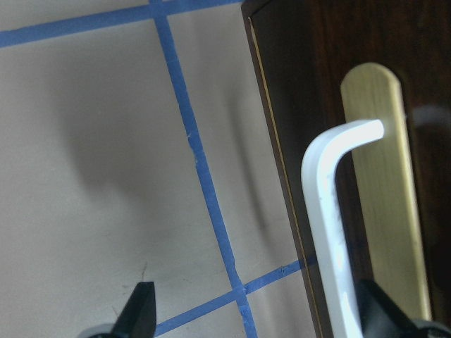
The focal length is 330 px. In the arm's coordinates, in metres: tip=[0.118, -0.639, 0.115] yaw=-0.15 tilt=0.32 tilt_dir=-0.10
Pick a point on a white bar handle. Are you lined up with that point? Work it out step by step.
White bar handle: at (328, 148)
Going straight down, the gripper lands at: (199, 227)
Error right in the picture ≈ 0.026 m
Error up in the picture ≈ 0.068 m
Picture right, in the arm's axes = (cos(yaw), sin(yaw)) = (cos(-0.15), sin(-0.15)) = (0.989, -0.149)
Picture up, in the arm's axes = (-sin(yaw), cos(yaw)) = (0.149, 0.989)
Move = error right × picture right + error up × picture up = 0.026 × (0.989, -0.149) + 0.068 × (0.149, 0.989) = (0.036, 0.063) m
New position = tip + move = (0.118, -0.639) + (0.036, 0.063) = (0.154, -0.576) m
Length of the move = √(0.036² + 0.063²) = 0.073 m
Lined up (within 0.02 m)? 0.073 ≥ 0.02, so no
